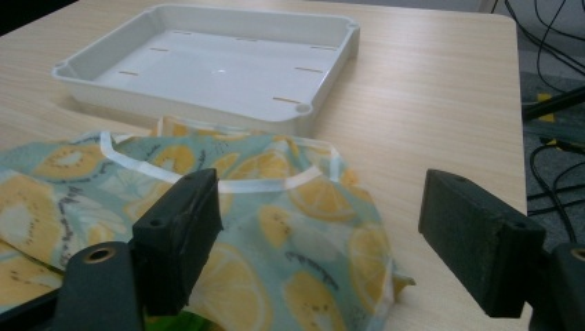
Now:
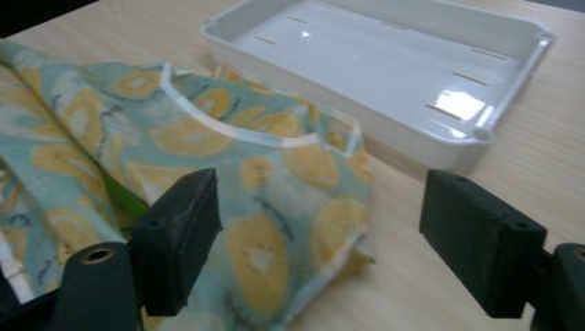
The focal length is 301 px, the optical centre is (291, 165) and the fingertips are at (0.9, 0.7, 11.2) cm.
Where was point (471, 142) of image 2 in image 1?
[295, 116]
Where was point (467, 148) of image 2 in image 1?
[294, 121]
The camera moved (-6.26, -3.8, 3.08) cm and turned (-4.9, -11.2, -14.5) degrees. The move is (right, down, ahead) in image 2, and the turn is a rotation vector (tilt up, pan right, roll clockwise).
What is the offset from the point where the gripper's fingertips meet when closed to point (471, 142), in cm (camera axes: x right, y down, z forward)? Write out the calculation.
Match in image 1: (295, 116)
Lens distortion: small
With the camera's turn undone = (295, 116) rotated by (4.9, 11.2, 14.5) degrees = (371, 98)
Parallax in x = 371 - 471 = -100 px
Pixels from centre = 371 - 291 = 80 px
Depth = (focal length * move right - pixels from centre * move ahead) / parallax = (301 * (-6.26) - 80 * 3.08) / (-100) = (-1884.26 - 246.4) / (-100) = -2130.66 / (-100) = 21.3 cm
Right of the camera = (x - centre x) * depth / focal length = (471 - 291) * 21.3 / 301 = 12.7 cm
Down from the camera = (y - centre y) * depth / focal length = (142 - 165) * 21.3 / 301 = -1.6 cm
Offset = (right, down, depth) - fingertips = (12.7, -1.6, 21.3) - (0.9, 0.7, 11.2) = (11.8, -2.3, 10.1) cm
Between the fingers? no
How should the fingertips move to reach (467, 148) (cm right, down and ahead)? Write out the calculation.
Match in image 1: (294, 121)
Lens distortion: small
With the camera's turn undone = (294, 121) rotated by (4.9, 11.2, 14.5) degrees = (369, 103)
Parallax in x = 369 - 467 = -98 px
Pixels from centre = 369 - 291 = 78 px
Depth = (focal length * move right - pixels from centre * move ahead) / parallax = (301 * (-6.26) - 78 * 3.08) / (-98) = (-1884.26 - 240.24) / (-98) = -2124.5 / (-98) = 21.7 cm
Right of the camera = (x - centre x) * depth / focal length = (467 - 291) * 21.7 / 301 = 12.7 cm
Down from the camera = (y - centre y) * depth / focal length = (148 - 165) * 21.7 / 301 = -1.2 cm
Offset = (right, down, depth) - fingertips = (12.7, -1.2, 21.7) - (0.9, 0.7, 11.2) = (11.8, -1.9, 10.5) cm
Between the fingers? no
